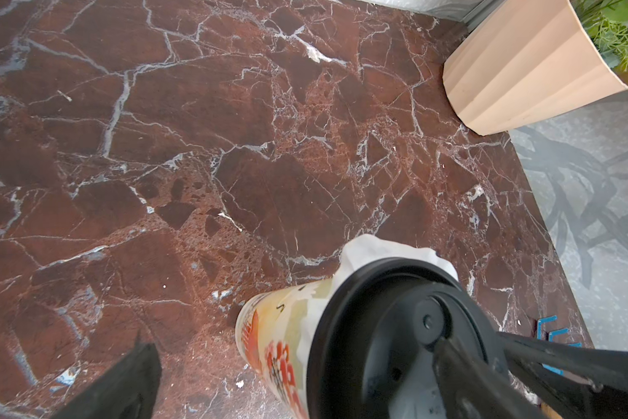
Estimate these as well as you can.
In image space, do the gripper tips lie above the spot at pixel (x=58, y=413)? yes
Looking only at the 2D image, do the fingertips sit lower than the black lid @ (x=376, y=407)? no
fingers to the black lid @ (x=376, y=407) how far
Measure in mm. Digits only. 32
